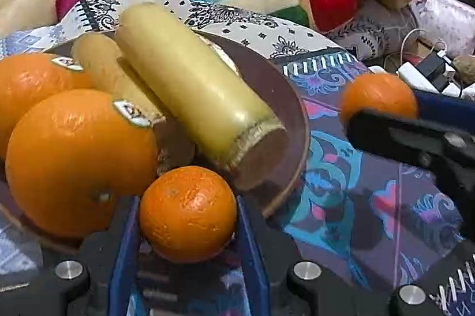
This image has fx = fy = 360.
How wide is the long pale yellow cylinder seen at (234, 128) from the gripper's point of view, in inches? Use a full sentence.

The real width of the long pale yellow cylinder seen at (234, 128) is roughly 1.3 inches.

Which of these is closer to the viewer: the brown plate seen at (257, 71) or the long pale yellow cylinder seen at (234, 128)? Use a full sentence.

Between the brown plate seen at (257, 71) and the long pale yellow cylinder seen at (234, 128), the one that comes first in depth is the long pale yellow cylinder.

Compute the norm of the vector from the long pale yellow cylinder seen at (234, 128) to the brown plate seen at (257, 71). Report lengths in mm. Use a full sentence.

The long pale yellow cylinder seen at (234, 128) and the brown plate seen at (257, 71) are 111 millimetres apart.

